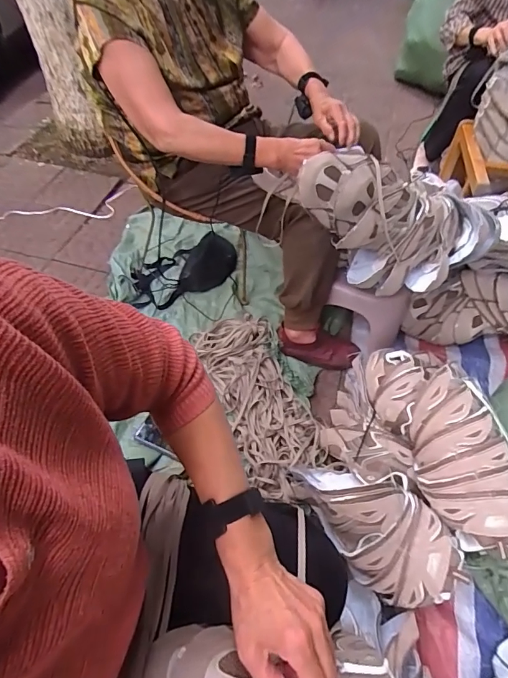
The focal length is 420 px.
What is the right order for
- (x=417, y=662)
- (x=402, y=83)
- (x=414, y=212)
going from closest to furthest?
1. (x=417, y=662)
2. (x=414, y=212)
3. (x=402, y=83)

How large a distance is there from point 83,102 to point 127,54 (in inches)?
30.09

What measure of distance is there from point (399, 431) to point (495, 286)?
0.516 m

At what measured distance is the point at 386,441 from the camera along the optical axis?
0.836 m

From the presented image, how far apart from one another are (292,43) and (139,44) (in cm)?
41.2

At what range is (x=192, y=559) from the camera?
1.621 feet

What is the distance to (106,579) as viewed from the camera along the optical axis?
11.28 inches

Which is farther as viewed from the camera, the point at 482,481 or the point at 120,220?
the point at 120,220

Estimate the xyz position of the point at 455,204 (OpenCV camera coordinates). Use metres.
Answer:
(0.430, -0.286, 0.888)

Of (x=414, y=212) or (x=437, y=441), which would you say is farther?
(x=414, y=212)

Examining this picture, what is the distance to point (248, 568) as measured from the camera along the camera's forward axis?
39.3cm

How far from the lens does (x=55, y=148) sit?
1.498 m

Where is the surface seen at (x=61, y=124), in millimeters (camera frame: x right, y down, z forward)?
(-664, -739, 1435)

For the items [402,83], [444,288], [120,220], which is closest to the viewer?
[444,288]

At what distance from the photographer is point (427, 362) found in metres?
0.945

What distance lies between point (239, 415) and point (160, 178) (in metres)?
0.578

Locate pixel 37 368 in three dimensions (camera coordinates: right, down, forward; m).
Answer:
(-0.124, 0.017, 0.238)

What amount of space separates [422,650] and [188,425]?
689 mm

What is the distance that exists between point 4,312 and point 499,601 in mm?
892

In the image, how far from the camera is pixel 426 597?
2.259ft

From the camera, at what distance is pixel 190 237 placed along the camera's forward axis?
139.8cm

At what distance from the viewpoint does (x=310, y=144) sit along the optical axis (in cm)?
82.4

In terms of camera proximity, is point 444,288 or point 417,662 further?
point 444,288
